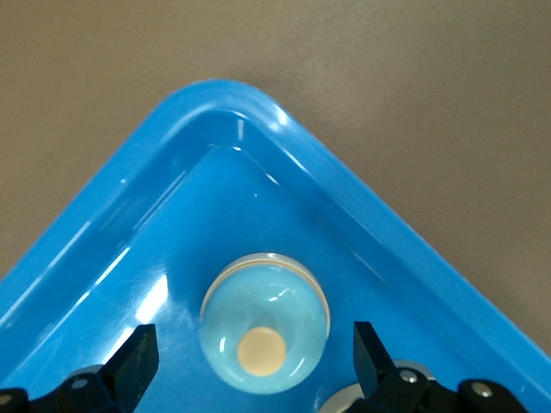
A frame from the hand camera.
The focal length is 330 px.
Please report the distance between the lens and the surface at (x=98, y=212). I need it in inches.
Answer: Roughly 5.6 in
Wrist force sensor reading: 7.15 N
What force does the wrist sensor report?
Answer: 7.15 N
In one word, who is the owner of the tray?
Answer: Unknown; the photograph cannot show this.
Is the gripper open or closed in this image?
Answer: The gripper is open.
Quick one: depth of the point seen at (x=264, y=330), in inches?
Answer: Roughly 5.6 in
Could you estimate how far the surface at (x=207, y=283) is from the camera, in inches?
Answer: Roughly 6.9 in
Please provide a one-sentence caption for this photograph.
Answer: A round, glossy pale-blue object with a cream centre rests in a blue tray beneath a robotic gripper.
